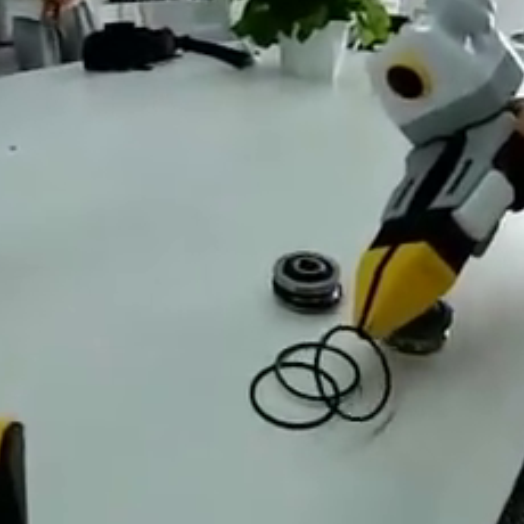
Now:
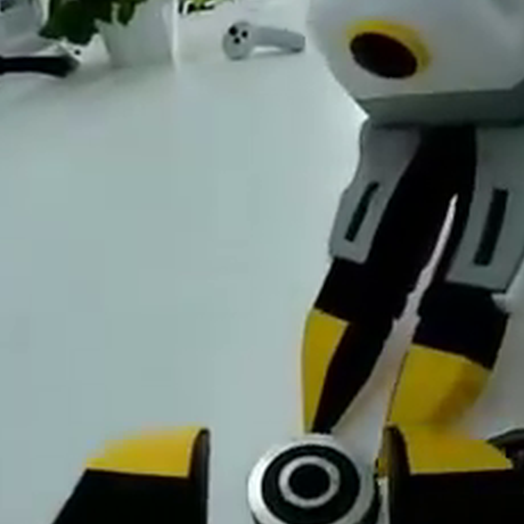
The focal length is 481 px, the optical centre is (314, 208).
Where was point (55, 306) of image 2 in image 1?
[203, 186]
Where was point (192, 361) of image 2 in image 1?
[275, 226]
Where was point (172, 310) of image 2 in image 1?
[274, 205]
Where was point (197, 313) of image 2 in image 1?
[288, 209]
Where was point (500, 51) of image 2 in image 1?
[463, 85]
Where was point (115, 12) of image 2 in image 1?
[295, 30]
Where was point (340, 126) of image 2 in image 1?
hidden
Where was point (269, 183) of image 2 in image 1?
[363, 168]
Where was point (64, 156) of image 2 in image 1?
[231, 118]
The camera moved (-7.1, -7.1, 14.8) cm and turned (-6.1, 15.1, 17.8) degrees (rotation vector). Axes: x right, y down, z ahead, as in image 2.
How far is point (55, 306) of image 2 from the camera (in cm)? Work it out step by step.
Same point in image 1: (203, 186)
Lens distortion: too large to triangulate
Estimated depth: about 24.4 cm
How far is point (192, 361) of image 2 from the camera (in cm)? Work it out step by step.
Same point in image 1: (275, 226)
Lens distortion: too large to triangulate
Estimated depth: about 20.9 cm
